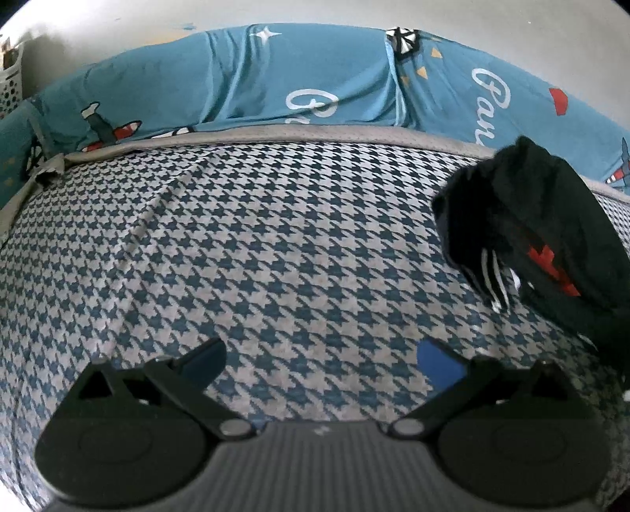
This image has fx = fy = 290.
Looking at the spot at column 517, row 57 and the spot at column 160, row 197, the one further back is the spot at column 517, row 57.
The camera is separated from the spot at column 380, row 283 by 25 centimeters.
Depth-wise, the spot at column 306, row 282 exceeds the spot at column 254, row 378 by 5 centimeters.
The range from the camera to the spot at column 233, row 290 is 24 centimeters.
